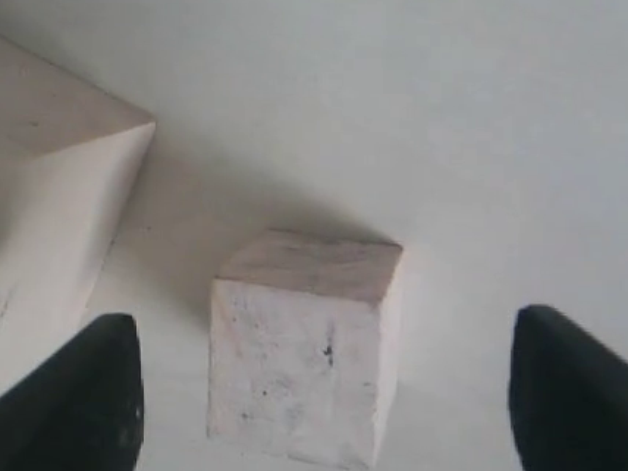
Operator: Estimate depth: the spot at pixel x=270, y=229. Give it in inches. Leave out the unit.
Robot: 7.7
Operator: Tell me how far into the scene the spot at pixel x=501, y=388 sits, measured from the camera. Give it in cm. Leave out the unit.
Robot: 19.2
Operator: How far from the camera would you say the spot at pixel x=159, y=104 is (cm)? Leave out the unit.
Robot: 19.4
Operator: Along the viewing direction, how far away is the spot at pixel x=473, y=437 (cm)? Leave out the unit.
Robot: 19.8
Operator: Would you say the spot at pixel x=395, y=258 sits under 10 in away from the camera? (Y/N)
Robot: Y.
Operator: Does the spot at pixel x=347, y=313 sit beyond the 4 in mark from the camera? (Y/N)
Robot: Y.
